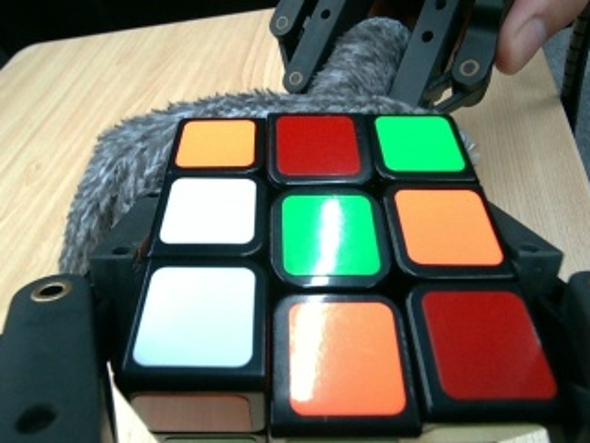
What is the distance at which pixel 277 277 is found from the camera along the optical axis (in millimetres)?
72

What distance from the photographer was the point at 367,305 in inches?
2.67

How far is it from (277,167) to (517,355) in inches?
2.16

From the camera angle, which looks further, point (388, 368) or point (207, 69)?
point (207, 69)

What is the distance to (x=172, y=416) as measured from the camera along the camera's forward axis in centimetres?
6.6

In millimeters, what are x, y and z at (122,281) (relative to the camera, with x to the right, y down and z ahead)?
(-33, 12, 76)

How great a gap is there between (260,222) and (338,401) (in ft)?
0.113

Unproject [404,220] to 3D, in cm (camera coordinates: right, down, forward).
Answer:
(2.1, 0.0, 7.8)

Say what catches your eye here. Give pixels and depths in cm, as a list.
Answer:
- cube (212, 215): 7.8 cm

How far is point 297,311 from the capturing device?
0.067 meters

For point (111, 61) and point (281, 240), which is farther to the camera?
point (111, 61)

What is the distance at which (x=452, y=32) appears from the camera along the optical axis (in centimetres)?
12.9

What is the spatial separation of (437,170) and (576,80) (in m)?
0.247

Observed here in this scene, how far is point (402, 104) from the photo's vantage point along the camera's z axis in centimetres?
12.4

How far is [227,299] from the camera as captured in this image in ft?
0.220

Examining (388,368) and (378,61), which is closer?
(388,368)

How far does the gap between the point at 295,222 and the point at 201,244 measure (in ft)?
0.060

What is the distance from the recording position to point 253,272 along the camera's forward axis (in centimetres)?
7.1
